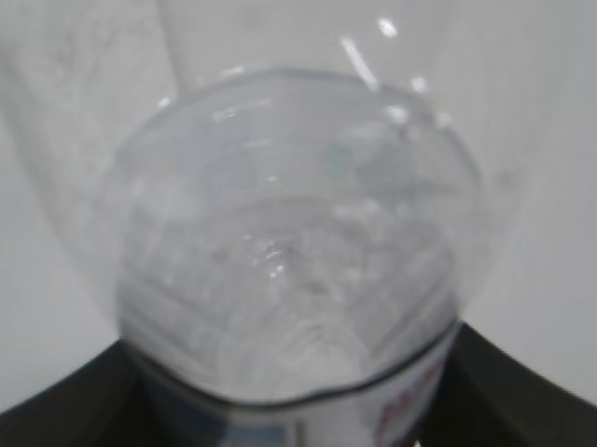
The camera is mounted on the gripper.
Input: If you stretched a string from the spot at pixel (580,182) straight to the spot at pixel (568,116), how long would it be (m)? No need to be exact.
Output: around 0.04 m
Input: Looking at this photo, what's the depth of the spot at pixel (568,116) (m)? No need to be exact.
Output: around 0.28 m
Input: What's the distance to the spot at pixel (578,208) from the camera position (m)? No need to be exact.
Output: around 0.27 m
Input: What is the depth value of the spot at pixel (580,182) (m)? No need to be exact.
Output: around 0.26 m
